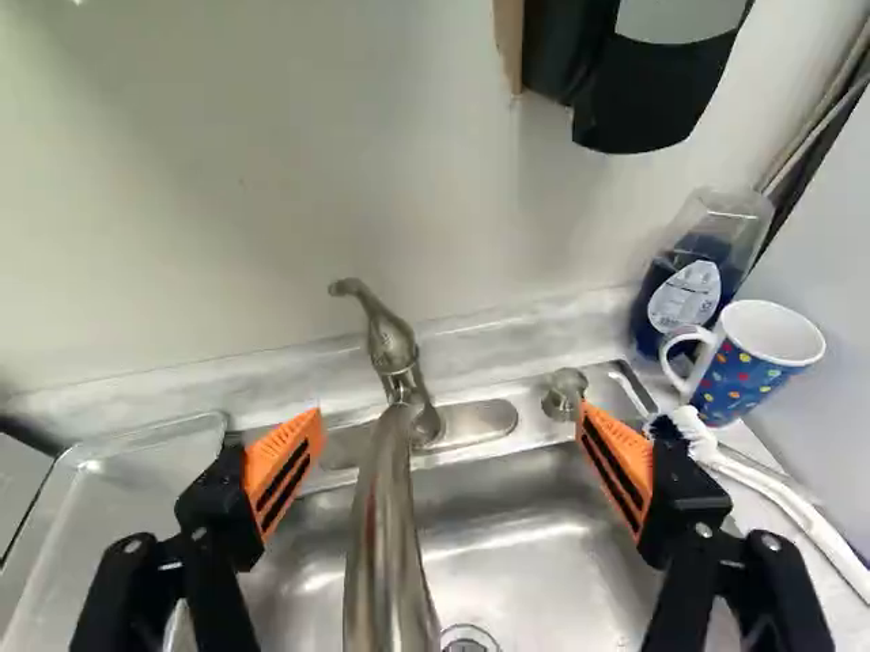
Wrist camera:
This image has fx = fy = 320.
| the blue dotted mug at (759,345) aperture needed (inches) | 4 |
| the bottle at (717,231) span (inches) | 8 |
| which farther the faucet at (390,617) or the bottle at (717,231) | bottle |
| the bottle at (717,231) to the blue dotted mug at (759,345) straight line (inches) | 5 |
